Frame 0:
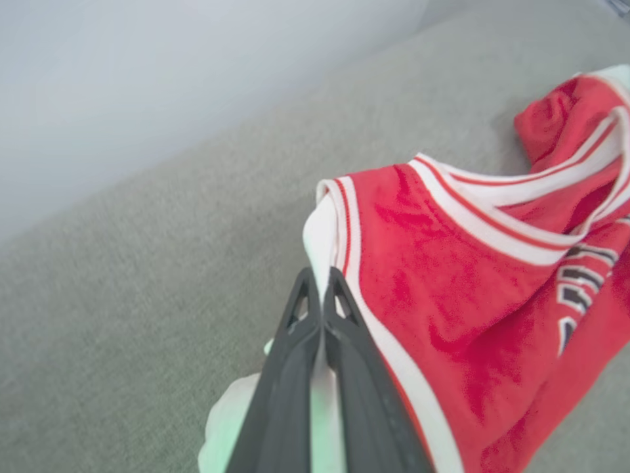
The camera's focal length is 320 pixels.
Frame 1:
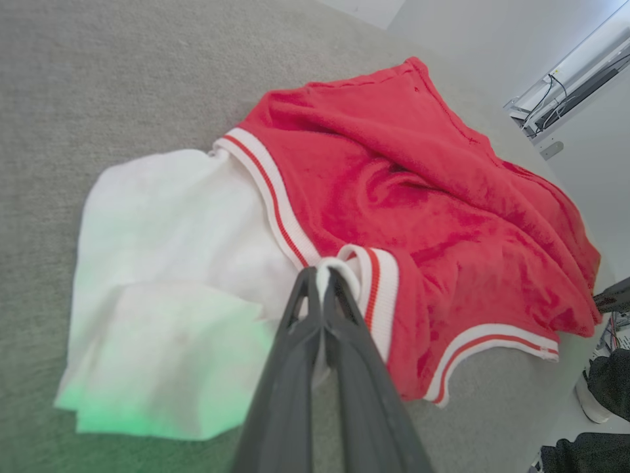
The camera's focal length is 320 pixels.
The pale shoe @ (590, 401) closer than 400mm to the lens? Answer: no
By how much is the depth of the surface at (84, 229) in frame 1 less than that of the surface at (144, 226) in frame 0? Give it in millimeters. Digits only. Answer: 91
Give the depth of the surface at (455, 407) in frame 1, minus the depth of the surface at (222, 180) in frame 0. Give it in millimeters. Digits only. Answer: -51
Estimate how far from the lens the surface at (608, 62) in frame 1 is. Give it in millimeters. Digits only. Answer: 1006
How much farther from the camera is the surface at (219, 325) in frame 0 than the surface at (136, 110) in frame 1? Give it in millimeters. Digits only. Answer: 34
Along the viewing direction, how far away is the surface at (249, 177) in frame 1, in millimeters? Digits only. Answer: 141
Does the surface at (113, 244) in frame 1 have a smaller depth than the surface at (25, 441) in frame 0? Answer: yes
